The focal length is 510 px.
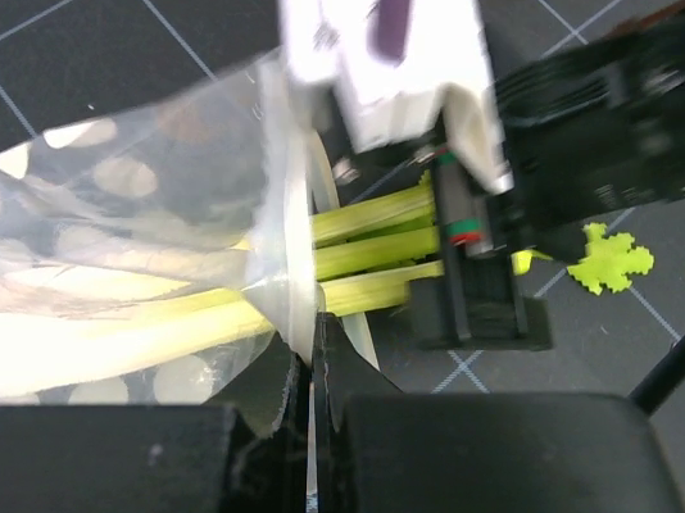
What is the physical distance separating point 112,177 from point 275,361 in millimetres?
241

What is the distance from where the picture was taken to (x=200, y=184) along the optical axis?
306 millimetres

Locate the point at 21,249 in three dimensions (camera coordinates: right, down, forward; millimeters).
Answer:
(-181, -4, 274)

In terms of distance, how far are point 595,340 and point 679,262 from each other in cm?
7.5

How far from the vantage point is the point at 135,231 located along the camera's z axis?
0.946 feet

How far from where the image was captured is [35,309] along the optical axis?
26.2 centimetres

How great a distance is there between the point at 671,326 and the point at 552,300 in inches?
2.79

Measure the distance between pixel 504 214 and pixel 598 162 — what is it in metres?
0.033

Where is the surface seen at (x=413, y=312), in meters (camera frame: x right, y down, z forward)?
(0.021, 0.017, 0.154)

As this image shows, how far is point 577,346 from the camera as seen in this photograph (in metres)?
0.281

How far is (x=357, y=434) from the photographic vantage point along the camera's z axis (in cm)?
3.7

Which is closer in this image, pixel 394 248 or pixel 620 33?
pixel 620 33

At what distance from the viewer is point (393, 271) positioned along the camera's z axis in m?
0.256

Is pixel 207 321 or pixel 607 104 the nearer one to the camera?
pixel 607 104

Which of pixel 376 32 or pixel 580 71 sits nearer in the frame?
pixel 376 32

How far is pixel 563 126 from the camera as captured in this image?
6.03 inches

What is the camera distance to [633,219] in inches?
12.11
